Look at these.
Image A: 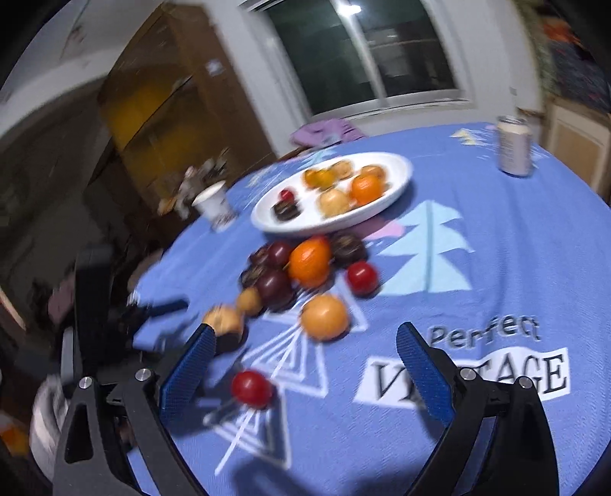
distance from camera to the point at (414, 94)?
107.8 cm.
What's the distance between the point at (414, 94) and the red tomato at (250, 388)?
161.1 cm.
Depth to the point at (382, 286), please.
20.5 cm.
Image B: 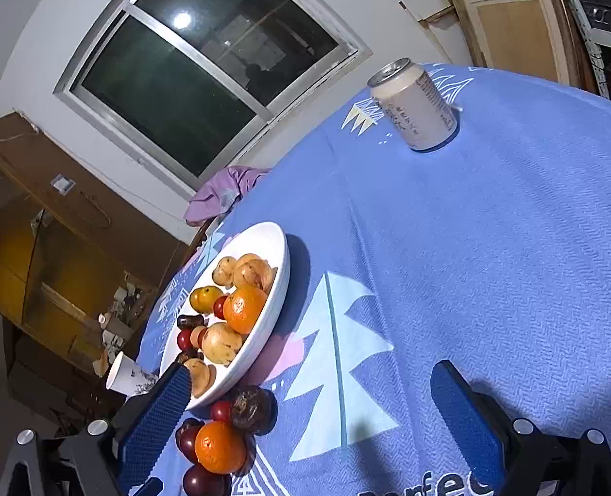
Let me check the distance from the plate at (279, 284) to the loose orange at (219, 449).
15.1 cm.
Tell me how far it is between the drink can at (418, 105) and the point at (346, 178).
14.5 cm.
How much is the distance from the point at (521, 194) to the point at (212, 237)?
61.3 cm.
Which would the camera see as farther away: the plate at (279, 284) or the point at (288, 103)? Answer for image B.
The point at (288, 103).
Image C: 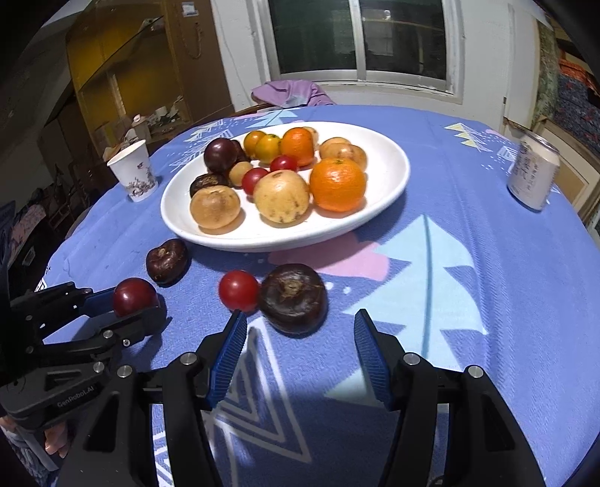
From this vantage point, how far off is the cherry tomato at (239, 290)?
13.5 cm.
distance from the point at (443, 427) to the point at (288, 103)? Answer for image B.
149.3 cm.
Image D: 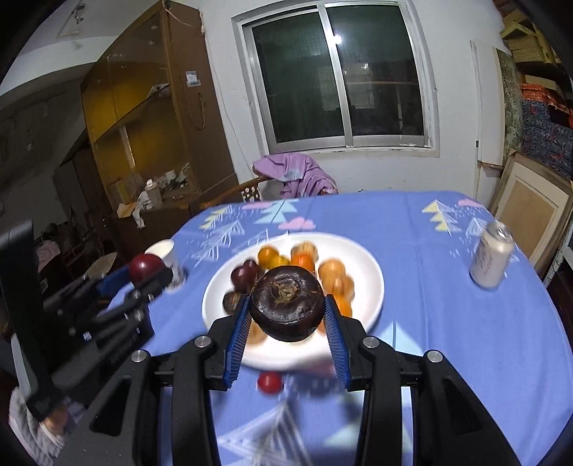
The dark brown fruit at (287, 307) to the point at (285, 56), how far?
161.3 cm.
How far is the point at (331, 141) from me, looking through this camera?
134.2 cm.
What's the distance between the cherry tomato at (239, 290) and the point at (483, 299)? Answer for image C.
16.6 cm.
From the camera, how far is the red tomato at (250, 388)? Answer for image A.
14.5 cm.
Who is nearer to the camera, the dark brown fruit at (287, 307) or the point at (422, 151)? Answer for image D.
The dark brown fruit at (287, 307).
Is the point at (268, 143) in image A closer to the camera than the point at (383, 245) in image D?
No.
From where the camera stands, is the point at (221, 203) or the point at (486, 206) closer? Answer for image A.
The point at (486, 206).
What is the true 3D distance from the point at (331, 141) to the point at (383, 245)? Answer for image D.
118.4 cm.
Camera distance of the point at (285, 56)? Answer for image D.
107.8 cm.
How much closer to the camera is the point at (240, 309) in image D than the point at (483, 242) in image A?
8.2 cm.
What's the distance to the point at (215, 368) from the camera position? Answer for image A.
19.8 cm.
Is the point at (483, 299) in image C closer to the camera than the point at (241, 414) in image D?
Yes.
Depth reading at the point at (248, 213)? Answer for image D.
61.9 cm.
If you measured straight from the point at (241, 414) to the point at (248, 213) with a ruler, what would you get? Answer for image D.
51.8 cm.
